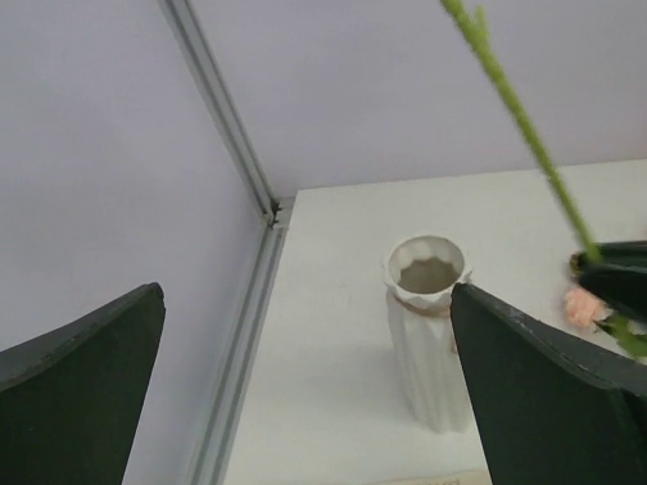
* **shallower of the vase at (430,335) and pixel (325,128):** the vase at (430,335)
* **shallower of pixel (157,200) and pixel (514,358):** pixel (514,358)
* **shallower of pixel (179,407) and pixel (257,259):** pixel (179,407)
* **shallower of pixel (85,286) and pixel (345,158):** pixel (85,286)
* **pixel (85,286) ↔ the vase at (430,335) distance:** 32.4 cm
